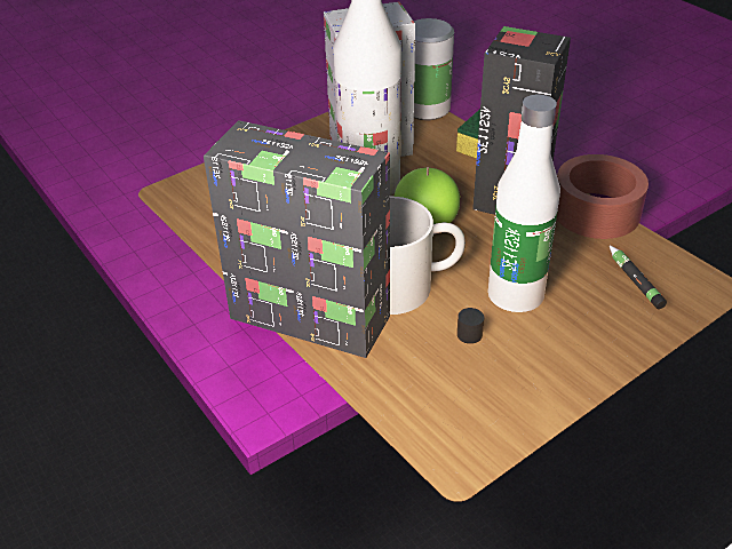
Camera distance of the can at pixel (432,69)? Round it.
116 cm
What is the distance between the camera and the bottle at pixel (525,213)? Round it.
84 cm
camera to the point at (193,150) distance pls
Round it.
117 cm
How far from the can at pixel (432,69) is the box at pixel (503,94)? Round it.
24 cm
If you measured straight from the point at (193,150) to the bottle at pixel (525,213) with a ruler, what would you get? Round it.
52 cm
